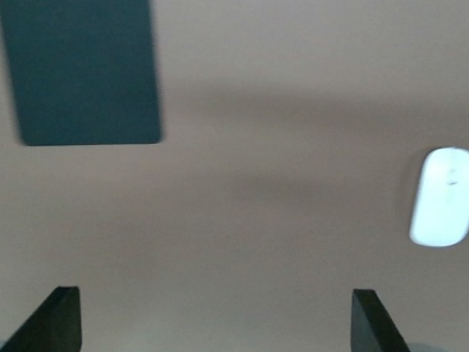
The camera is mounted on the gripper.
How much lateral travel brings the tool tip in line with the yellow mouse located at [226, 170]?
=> not found
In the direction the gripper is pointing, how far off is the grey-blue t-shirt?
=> no grey-blue t-shirt visible
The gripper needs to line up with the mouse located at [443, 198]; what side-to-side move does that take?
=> right 0.218 m
